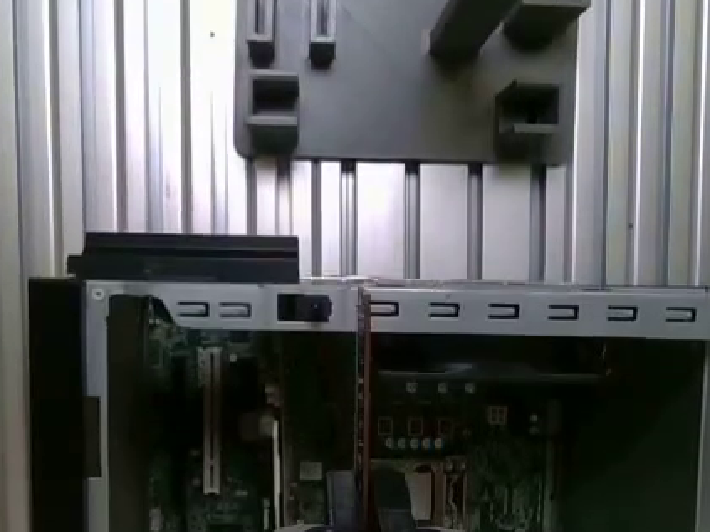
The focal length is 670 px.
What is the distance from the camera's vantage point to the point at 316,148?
0.407m

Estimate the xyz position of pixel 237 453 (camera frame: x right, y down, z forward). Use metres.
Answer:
(-0.071, 0.114, 0.390)

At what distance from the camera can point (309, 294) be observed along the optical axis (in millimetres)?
241

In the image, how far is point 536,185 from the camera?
420 millimetres

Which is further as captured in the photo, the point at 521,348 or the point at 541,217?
the point at 541,217

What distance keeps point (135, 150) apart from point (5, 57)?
9.4 cm

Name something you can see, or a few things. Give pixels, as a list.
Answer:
- thin dark strip [363,405]

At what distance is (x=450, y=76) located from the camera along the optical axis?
1.356 feet

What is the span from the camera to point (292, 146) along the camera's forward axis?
399 mm

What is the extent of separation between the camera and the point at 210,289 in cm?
23.6

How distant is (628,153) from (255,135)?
228mm

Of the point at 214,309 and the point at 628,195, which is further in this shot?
the point at 628,195

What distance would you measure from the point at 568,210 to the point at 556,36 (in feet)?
0.343

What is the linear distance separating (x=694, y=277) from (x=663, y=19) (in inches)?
6.25

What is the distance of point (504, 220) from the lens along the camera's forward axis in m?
0.417

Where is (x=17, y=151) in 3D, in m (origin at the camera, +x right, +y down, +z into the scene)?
(-0.205, -0.069, 0.396)

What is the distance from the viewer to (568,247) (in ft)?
1.376

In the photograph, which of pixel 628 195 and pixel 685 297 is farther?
pixel 628 195
